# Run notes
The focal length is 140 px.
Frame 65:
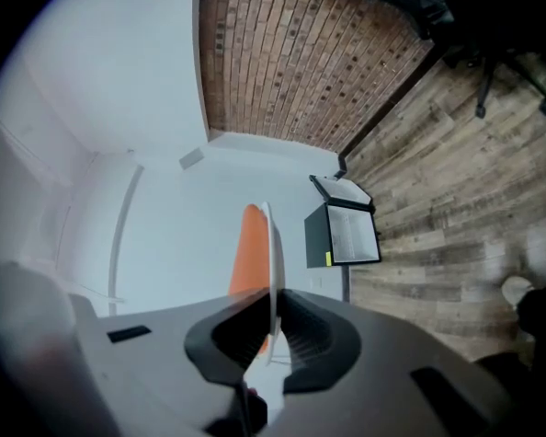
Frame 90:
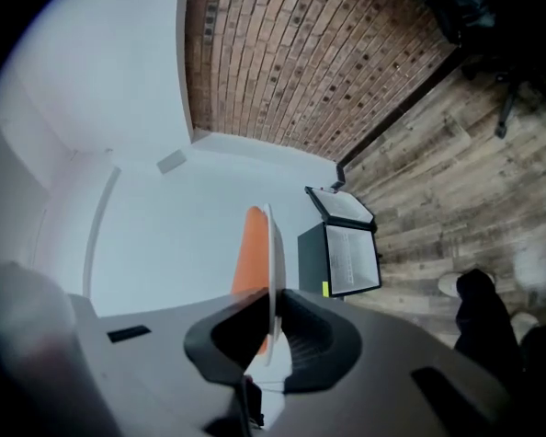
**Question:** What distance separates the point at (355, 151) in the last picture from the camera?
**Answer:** 103.6 cm

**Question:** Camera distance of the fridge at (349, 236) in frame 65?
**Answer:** 88.2 cm

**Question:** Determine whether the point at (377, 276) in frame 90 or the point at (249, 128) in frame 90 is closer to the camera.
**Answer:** the point at (377, 276) in frame 90

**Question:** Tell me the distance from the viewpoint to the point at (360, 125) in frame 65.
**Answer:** 92.9 cm

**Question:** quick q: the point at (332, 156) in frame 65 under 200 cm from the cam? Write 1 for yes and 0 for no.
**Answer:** 1

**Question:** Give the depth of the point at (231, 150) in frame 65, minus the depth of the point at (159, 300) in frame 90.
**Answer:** 42.5 cm

